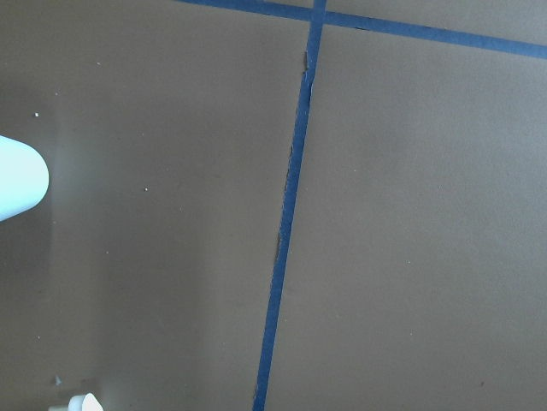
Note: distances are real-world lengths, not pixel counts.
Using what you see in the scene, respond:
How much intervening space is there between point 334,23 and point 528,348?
1.070 feet

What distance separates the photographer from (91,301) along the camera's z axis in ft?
1.105

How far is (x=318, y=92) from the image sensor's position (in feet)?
1.058

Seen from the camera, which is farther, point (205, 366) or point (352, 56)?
point (205, 366)

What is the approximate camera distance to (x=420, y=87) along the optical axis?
323 mm

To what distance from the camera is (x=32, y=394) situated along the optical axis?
34.4 cm

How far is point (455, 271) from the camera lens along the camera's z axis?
1.115 ft

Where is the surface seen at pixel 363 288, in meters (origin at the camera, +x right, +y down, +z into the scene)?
(0.077, 0.072, 0.340)

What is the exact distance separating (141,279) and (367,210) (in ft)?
0.656

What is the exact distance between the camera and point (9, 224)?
329 millimetres

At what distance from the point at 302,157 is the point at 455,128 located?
0.130m

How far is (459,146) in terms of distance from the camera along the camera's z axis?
0.329 metres

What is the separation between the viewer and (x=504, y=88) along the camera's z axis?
32.5cm

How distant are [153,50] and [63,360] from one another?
0.897ft

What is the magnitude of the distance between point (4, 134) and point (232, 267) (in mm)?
216

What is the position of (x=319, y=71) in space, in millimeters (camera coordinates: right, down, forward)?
(36, -108, 321)

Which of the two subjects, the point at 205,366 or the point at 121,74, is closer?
the point at 121,74

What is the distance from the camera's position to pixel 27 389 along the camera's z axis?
344 mm

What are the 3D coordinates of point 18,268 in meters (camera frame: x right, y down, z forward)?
(-0.216, 0.054, 0.333)

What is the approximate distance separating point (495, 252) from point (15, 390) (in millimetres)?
433
